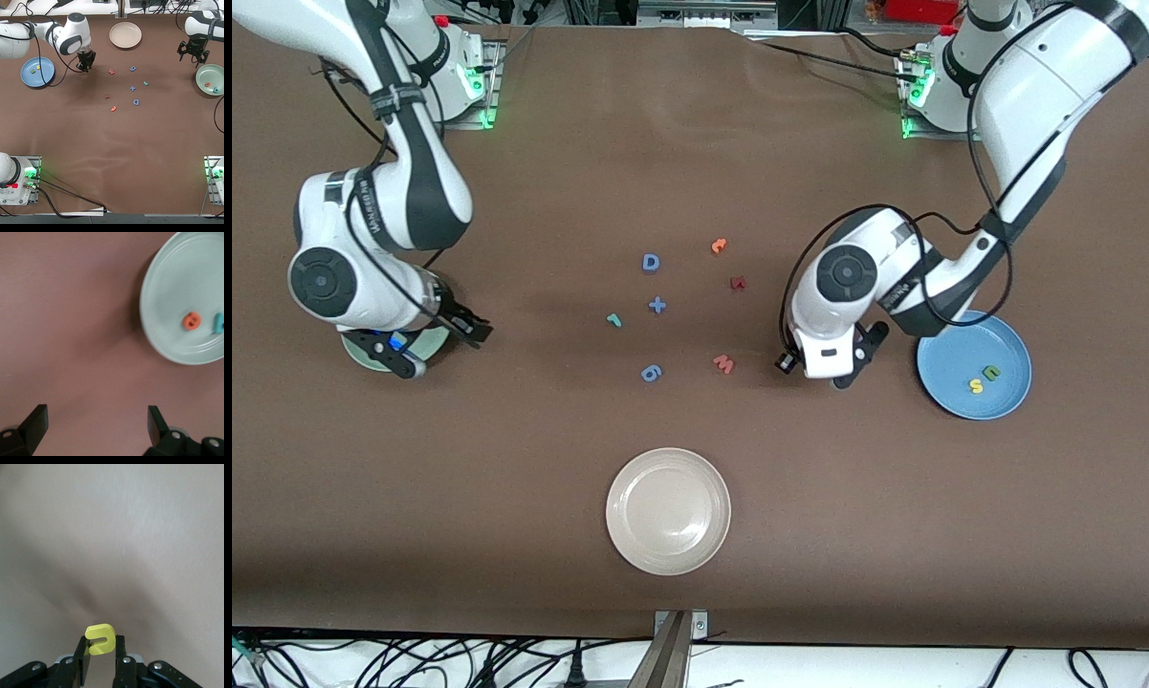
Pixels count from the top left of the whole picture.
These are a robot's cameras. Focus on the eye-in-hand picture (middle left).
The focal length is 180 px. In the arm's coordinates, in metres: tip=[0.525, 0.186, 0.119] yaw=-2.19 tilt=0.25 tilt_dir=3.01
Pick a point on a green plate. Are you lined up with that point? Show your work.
Green plate: at (170, 274)
Where the gripper would land: (94, 357)
Offset right in the image ≈ 0.110 m
Offset up in the image ≈ 0.119 m
Image right, in the arm's axes = (cos(yaw), sin(yaw)) = (cos(-2.19), sin(-2.19)) = (-0.580, -0.814)
Image up, in the arm's axes = (-sin(yaw), cos(yaw)) = (0.814, -0.580)
Move = offset right × image right + offset up × image up = 0.110 × (-0.580, -0.814) + 0.119 × (0.814, -0.580) = (0.033, -0.159) m
New position = tip + move = (0.525, 0.186) + (0.033, -0.159) = (0.558, 0.027) m
Distance to move = √(0.033² + (-0.159)²) = 0.162 m
Lined up (within 0.02 m)? 0.162 ≥ 0.02, so no
